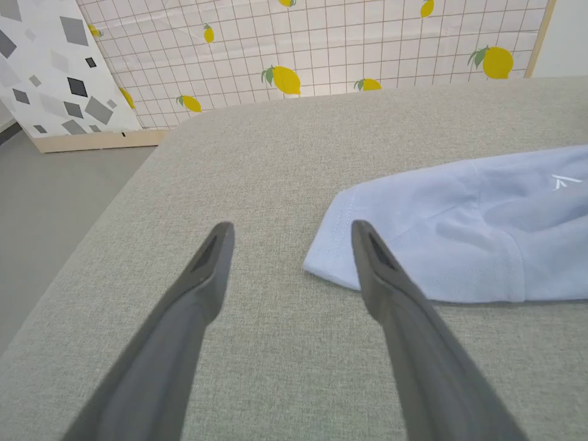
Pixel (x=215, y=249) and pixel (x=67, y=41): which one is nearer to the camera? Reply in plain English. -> The nearer to the camera, of pixel (x=215, y=249) and pixel (x=67, y=41), is pixel (x=215, y=249).
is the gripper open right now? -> yes, its fingers are apart
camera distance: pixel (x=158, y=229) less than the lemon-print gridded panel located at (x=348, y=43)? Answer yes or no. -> Yes.
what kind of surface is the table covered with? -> greyish-beige woven fabric
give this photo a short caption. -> gripper reaching toward a pale blue cloth
